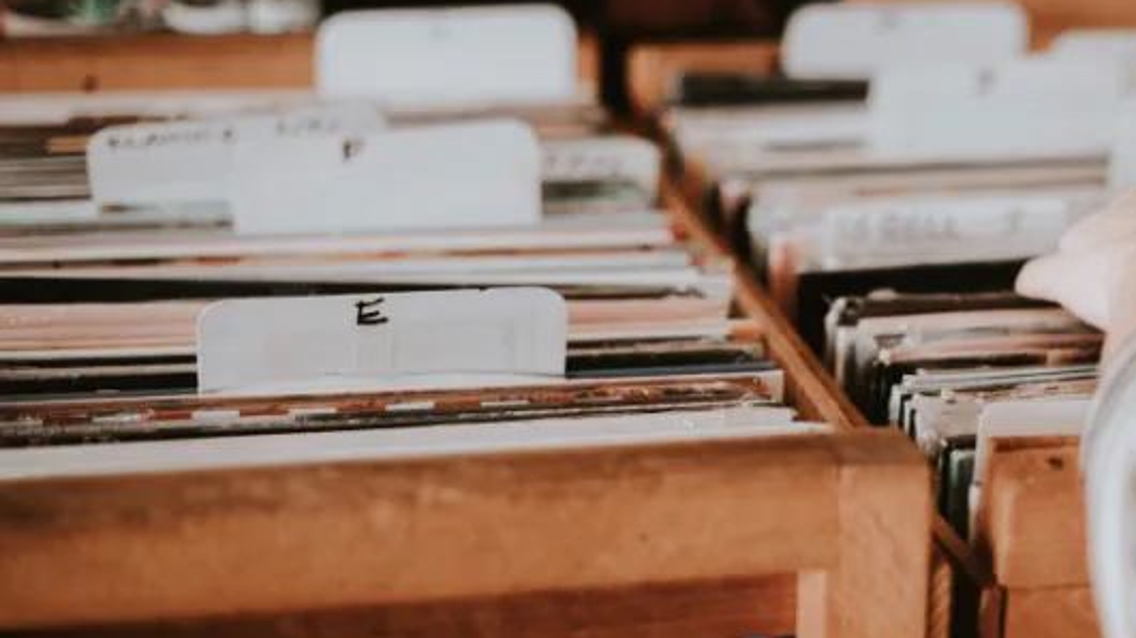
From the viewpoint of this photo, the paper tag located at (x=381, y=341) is 94 cm away.
